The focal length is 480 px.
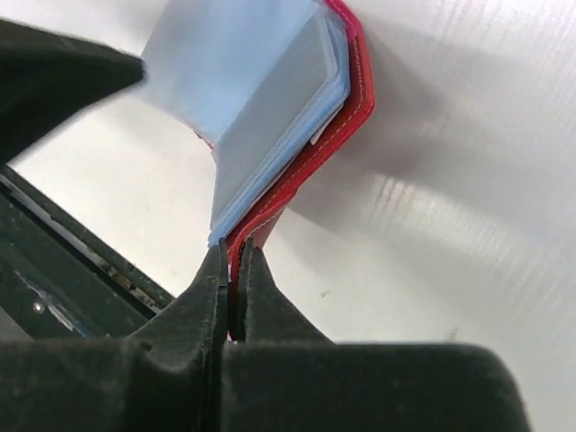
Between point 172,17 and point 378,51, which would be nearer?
point 378,51

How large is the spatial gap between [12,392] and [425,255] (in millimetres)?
194

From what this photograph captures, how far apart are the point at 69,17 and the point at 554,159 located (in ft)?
0.96

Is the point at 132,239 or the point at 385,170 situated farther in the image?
the point at 132,239

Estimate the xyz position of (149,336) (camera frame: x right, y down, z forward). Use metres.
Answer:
(-0.024, 0.020, 0.080)

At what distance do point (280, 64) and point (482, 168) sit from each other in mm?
92

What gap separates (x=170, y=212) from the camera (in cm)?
29.2

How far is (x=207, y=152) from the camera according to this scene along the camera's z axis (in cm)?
26.3

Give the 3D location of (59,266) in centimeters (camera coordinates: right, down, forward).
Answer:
(-19.0, 4.2, 38.5)

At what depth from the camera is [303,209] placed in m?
0.24

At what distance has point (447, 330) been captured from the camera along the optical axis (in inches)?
8.40

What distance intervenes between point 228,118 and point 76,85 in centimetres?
7.9

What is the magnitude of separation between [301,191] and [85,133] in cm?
17.8

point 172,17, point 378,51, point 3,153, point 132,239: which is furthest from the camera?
point 132,239

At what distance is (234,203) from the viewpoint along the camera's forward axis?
148 millimetres

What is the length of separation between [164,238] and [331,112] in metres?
0.20

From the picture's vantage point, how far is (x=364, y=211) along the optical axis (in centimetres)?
22.0

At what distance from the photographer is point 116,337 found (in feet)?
1.19

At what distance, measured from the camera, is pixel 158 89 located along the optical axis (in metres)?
0.24

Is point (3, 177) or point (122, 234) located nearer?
point (122, 234)

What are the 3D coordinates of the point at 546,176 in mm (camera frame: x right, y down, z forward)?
(94, -14, 176)

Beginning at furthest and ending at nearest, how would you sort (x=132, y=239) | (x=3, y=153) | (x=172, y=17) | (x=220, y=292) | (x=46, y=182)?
1. (x=46, y=182)
2. (x=132, y=239)
3. (x=172, y=17)
4. (x=3, y=153)
5. (x=220, y=292)

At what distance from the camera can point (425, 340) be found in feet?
0.72
